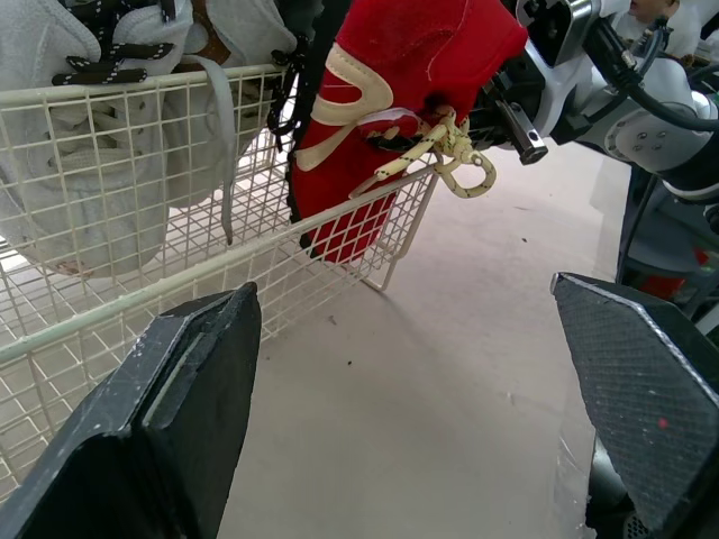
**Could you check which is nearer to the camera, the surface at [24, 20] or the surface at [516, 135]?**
Pretty sure it's the surface at [24, 20].

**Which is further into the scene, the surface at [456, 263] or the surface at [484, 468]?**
The surface at [456, 263] is the farther one.

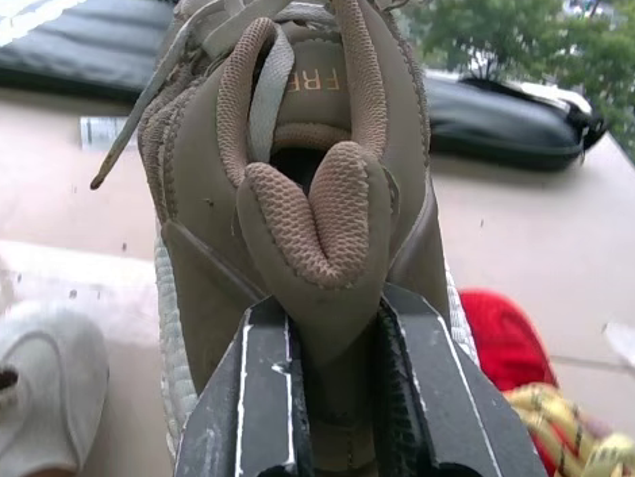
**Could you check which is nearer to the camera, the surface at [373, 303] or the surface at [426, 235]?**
Pretty sure it's the surface at [373, 303].

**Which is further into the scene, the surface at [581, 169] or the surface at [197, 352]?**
The surface at [581, 169] is the farther one.

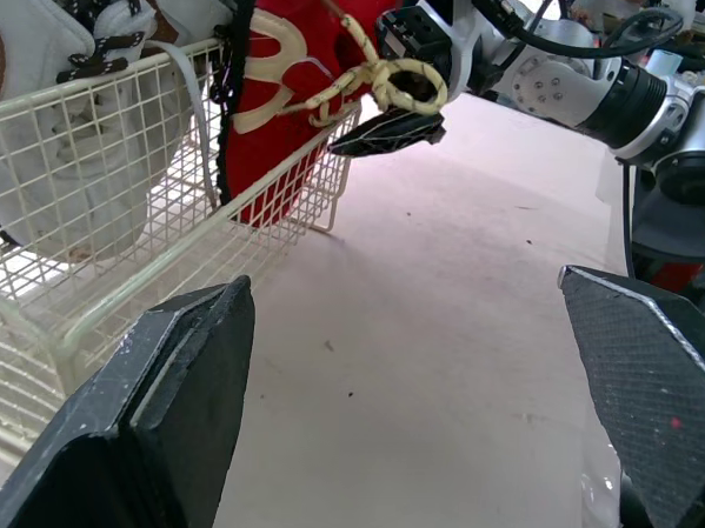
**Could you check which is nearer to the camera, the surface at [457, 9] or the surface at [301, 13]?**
Pretty sure it's the surface at [301, 13].

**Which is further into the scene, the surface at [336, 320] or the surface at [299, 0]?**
The surface at [336, 320] is the farther one.

